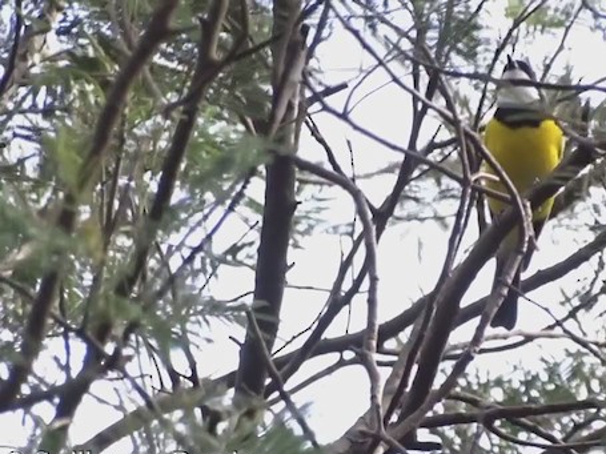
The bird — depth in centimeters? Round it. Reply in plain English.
Along the camera's viewing axis, the bird is 128 centimetres out.

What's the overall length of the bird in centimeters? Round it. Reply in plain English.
The estimate for the length of the bird is 16 centimetres.

